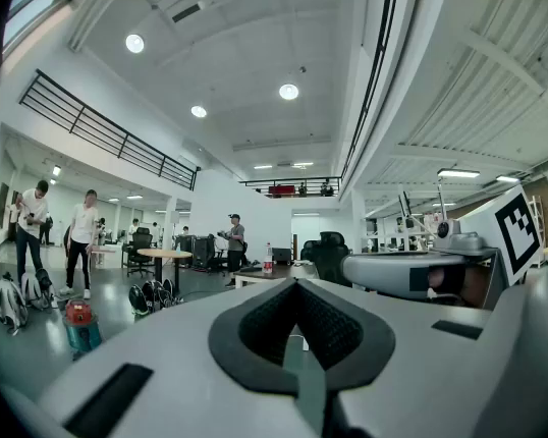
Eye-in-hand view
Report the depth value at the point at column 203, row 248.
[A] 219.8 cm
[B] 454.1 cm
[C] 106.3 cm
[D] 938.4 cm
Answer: [B]
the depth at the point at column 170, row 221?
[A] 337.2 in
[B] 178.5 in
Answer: [B]
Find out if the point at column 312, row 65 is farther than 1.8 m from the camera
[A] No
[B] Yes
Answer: [B]
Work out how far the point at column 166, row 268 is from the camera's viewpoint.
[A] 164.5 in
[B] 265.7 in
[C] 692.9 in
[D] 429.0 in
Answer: [A]
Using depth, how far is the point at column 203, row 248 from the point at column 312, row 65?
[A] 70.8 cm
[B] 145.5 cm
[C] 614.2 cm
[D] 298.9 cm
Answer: [C]
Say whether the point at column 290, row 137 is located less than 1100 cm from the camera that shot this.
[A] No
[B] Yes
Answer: [B]
